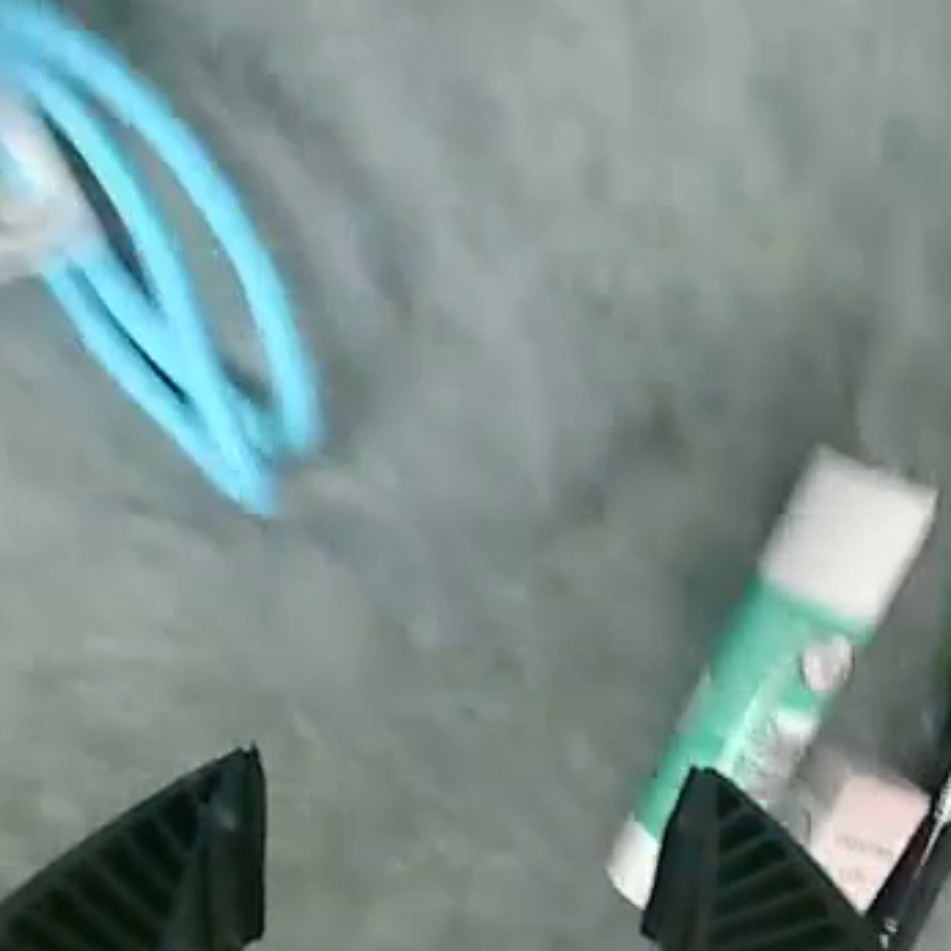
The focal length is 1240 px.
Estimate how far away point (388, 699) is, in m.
0.216
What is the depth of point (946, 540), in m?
0.214
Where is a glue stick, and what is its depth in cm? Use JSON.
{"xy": [847, 540], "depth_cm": 20.0}
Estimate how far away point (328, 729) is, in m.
0.217
